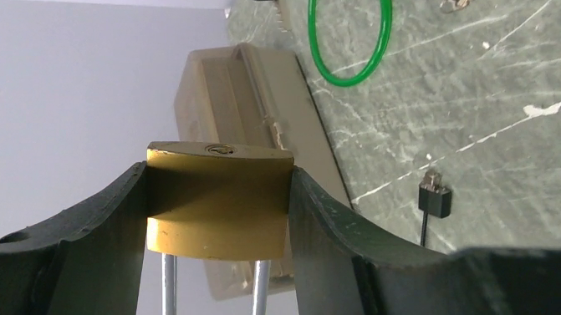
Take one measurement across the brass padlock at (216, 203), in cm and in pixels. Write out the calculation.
Real size ≈ 4.6 cm
Edge pixels: (213, 258), (221, 144)
Size in the image = √((221 − 213)² + (258 − 144)²) = 114 px
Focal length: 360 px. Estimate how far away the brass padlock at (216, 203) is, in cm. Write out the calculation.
Distance from the camera = focal length × real size / size in the image = 360 × 4.6 / 114 = 14.5 cm
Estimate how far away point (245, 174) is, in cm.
13.6
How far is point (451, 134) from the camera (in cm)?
41.2
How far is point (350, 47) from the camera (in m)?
0.557
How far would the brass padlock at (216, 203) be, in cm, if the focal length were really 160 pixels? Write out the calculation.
Distance from the camera = focal length × real size / size in the image = 160 × 4.6 / 114 = 6.5 cm
